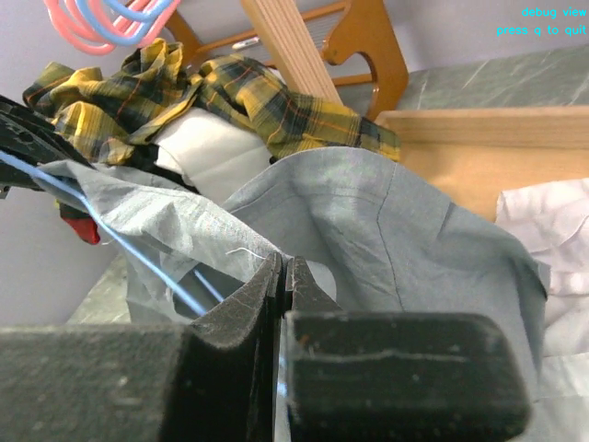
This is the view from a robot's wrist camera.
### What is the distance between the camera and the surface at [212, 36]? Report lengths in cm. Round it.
80 cm

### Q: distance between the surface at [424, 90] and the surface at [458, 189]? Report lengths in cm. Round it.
23 cm

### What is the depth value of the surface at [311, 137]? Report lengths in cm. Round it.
38 cm

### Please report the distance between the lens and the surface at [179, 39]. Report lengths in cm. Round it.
80 cm

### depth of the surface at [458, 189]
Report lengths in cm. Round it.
43 cm

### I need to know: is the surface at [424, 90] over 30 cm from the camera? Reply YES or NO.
YES

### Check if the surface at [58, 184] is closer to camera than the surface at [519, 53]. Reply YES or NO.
YES

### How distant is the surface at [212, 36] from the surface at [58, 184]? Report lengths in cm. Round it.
66 cm

